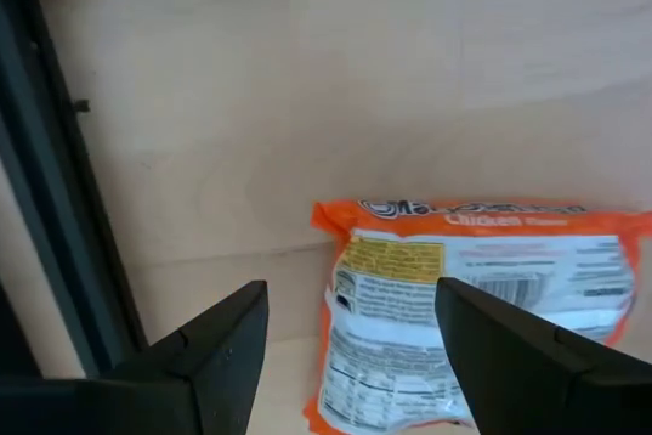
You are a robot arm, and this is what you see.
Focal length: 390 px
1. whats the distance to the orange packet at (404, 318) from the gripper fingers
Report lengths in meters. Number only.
0.033
